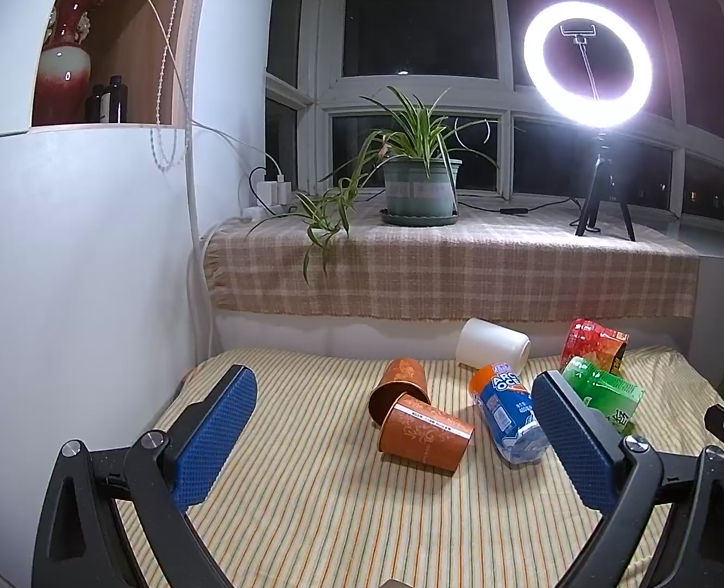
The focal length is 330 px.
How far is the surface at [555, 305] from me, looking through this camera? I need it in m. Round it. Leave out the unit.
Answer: 0.47
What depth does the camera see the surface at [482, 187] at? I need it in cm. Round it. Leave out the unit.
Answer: 116
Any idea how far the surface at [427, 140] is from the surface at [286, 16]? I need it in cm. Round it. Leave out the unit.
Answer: 92
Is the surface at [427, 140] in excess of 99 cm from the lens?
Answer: No
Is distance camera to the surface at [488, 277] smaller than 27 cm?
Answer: No
